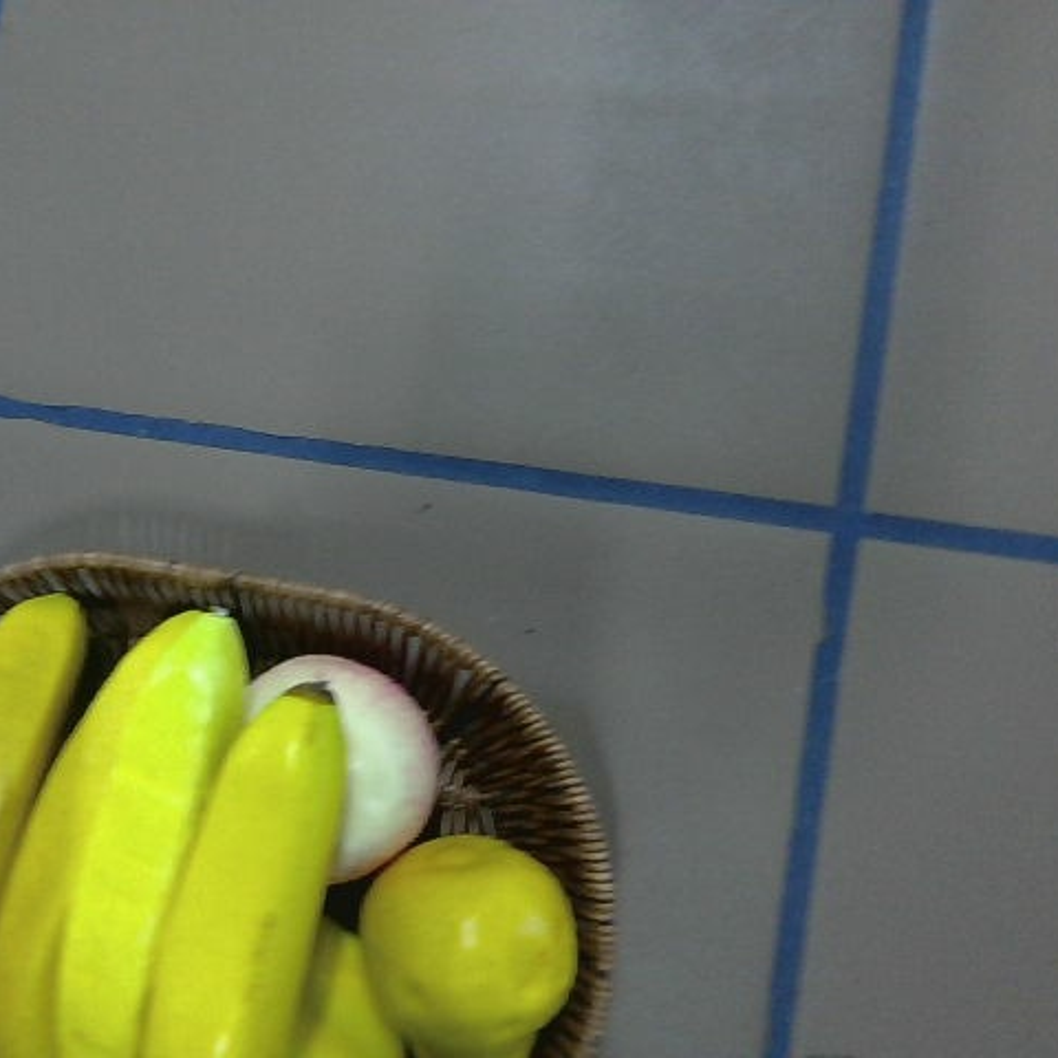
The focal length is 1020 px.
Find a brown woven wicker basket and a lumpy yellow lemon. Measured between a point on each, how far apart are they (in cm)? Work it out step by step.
Brown woven wicker basket: pixel (512, 783), depth ≈ 38.0 cm
Lumpy yellow lemon: pixel (468, 937), depth ≈ 32.1 cm
Difference in the image plane ≈ 4.0 cm
Depth difference = 38.0 − 32.1 = 5.9 cm
Total distance = √(difference in the image plane² + depth difference²) = √(4.0² + 5.9²) = 7.1 cm
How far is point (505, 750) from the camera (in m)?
0.38
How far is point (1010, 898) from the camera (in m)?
0.36
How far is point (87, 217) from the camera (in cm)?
46.0
